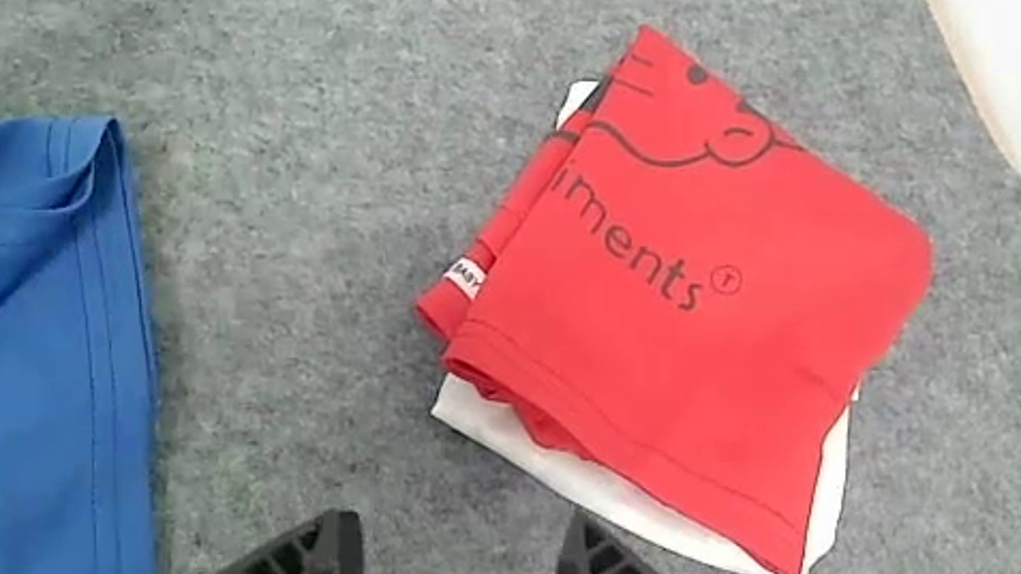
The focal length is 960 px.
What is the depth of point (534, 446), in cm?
33.8
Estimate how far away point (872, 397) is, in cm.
40.3
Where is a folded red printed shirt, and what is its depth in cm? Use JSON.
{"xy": [688, 298], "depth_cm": 35.8}
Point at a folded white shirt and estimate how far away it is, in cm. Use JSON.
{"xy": [831, 487], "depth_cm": 37.6}
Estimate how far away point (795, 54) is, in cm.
46.0
